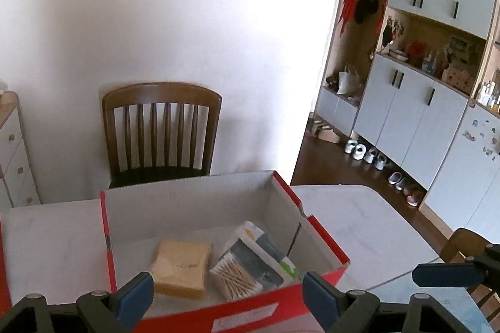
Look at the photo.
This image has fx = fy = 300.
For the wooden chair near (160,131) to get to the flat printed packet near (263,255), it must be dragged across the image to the right.
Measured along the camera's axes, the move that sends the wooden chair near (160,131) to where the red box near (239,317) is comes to 289 mm to the right, 427 mm down and 840 mm back.
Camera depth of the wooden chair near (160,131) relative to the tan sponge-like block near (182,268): farther.
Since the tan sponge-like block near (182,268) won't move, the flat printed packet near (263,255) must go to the left in the image to meet it.
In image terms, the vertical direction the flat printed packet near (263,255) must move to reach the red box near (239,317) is down.
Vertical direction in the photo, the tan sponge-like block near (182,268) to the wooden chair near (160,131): up.
